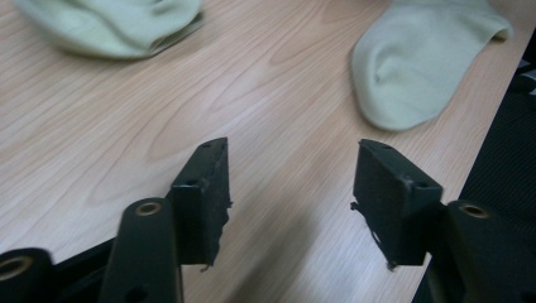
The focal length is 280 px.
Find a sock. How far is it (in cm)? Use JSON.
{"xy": [417, 48], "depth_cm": 18.4}
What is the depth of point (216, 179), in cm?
8.2
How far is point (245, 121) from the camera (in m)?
0.142
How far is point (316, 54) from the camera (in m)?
0.175
